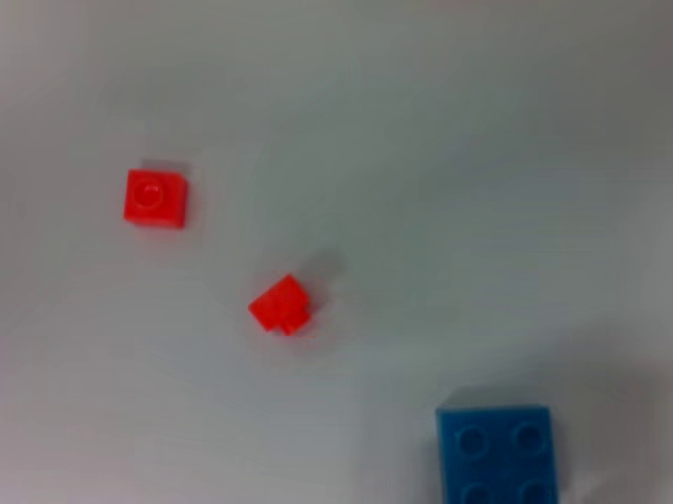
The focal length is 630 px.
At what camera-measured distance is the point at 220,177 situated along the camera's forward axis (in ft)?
0.65

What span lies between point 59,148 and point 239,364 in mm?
88

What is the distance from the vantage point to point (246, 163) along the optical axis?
0.20 metres

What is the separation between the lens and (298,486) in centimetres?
18.6

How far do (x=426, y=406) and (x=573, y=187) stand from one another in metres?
0.08

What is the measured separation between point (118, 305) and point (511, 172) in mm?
127

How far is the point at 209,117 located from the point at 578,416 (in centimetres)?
14.5

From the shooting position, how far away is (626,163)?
7.86 inches

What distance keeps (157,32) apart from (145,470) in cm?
13.6

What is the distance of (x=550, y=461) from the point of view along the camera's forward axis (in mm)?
177

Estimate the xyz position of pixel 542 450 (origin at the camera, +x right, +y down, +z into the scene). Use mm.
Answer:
(55, 54, 178)

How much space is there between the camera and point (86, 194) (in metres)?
0.20

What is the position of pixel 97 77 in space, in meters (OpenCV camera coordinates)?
(-0.078, -0.057, 0.204)

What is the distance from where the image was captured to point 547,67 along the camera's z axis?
204 mm

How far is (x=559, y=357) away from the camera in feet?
0.63

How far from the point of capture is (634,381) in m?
0.19

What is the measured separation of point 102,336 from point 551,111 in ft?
0.51

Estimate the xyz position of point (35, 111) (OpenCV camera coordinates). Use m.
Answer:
(-0.097, -0.045, 0.202)
